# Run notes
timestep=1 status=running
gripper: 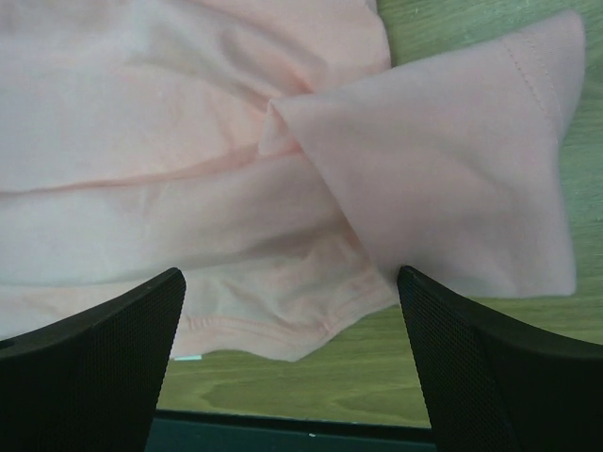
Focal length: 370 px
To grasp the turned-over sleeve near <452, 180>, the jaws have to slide right.
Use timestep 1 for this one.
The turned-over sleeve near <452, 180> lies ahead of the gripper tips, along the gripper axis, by 3 cm.
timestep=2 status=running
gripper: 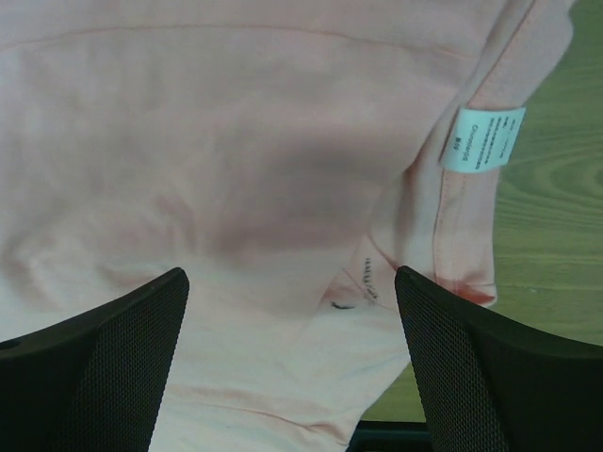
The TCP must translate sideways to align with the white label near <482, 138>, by 8 cm to the right.
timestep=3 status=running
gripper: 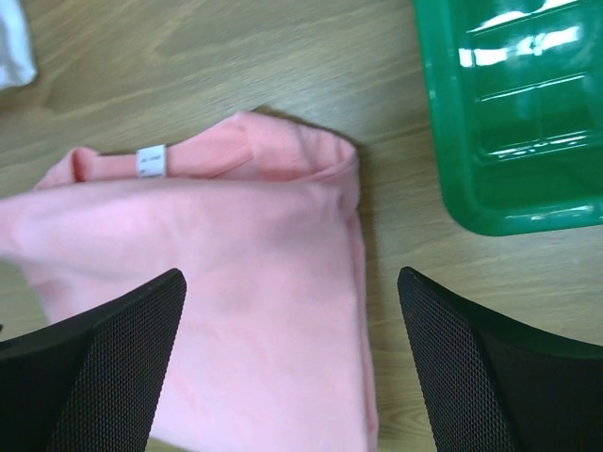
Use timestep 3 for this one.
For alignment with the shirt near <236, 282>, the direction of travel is left.
